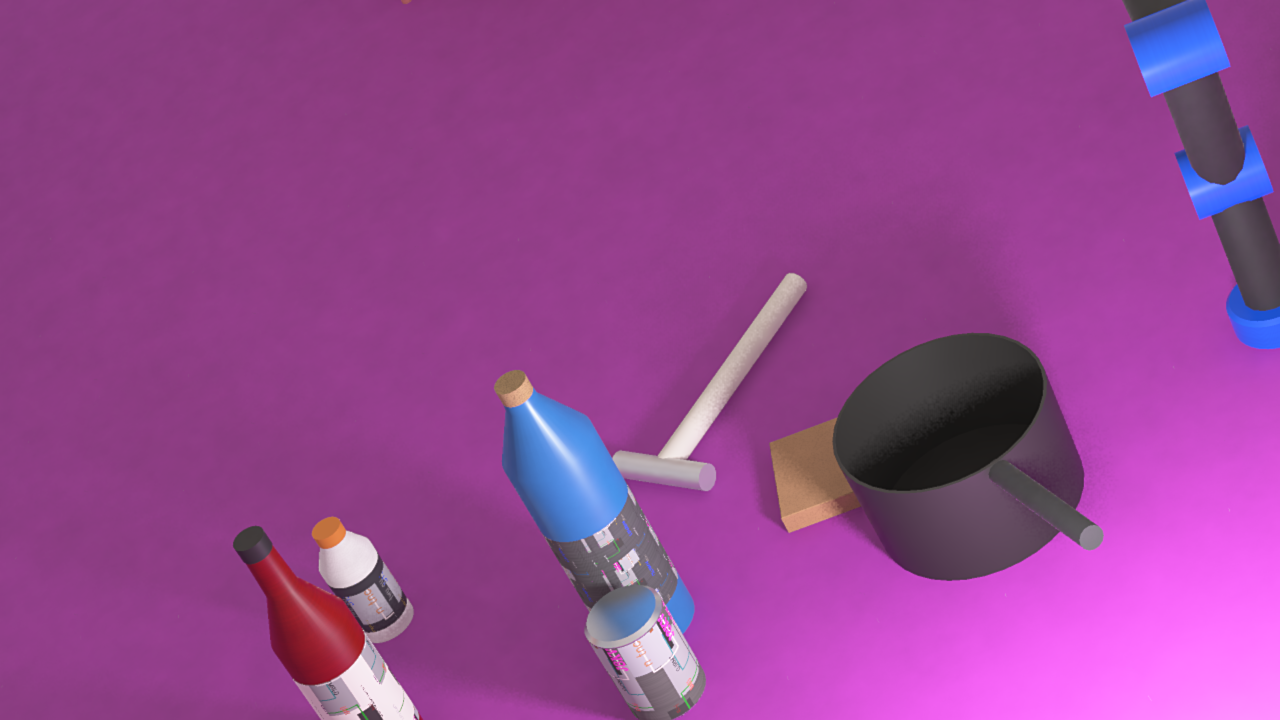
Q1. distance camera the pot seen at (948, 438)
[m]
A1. 2.82 m

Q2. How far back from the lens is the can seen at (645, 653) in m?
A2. 2.65 m

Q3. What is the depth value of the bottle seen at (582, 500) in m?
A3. 2.66 m

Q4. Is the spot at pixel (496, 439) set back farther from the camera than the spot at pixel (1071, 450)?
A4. Yes

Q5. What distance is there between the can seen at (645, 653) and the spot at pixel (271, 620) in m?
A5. 0.33 m

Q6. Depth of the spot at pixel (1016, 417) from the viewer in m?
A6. 2.79 m

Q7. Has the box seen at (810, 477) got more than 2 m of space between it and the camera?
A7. Yes

